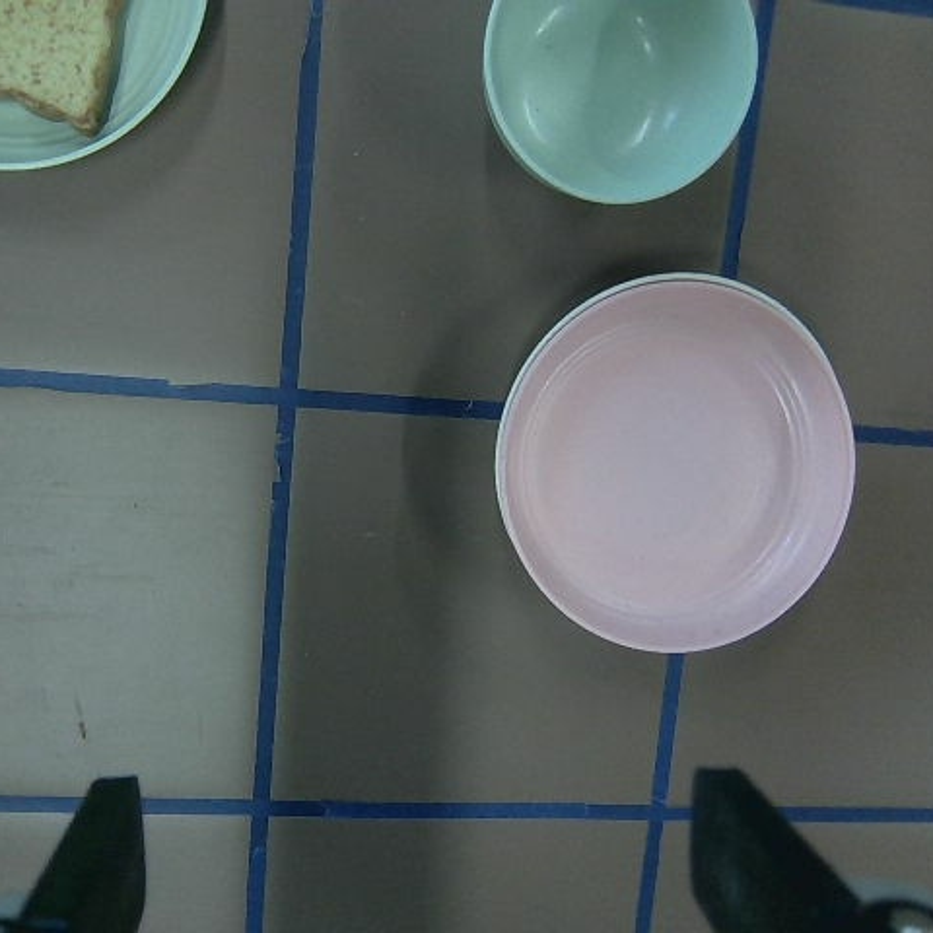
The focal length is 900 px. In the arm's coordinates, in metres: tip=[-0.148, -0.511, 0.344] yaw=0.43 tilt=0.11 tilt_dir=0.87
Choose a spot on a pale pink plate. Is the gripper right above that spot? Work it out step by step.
Pale pink plate: at (675, 446)
Where the gripper would land: (308, 532)
Offset right in the picture ≈ 0.210 m
Offset up in the picture ≈ 0.043 m
Picture right, in the arm's axes = (cos(yaw), sin(yaw)) = (cos(0.43), sin(0.43)) = (0.909, 0.417)
Picture up, in the arm's axes = (-sin(yaw), cos(yaw)) = (-0.417, 0.909)
Move = offset right × picture right + offset up × picture up = 0.210 × (0.909, 0.417) + 0.043 × (-0.417, 0.909) = (0.173, 0.127) m
Target = tip + move = (-0.148, -0.511) + (0.173, 0.127) = (0.025, -0.384) m
Length of the move = √(0.173² + 0.127²) = 0.215 m
Lined up (within 0.02 m)? 0.215 ≥ 0.02, so no
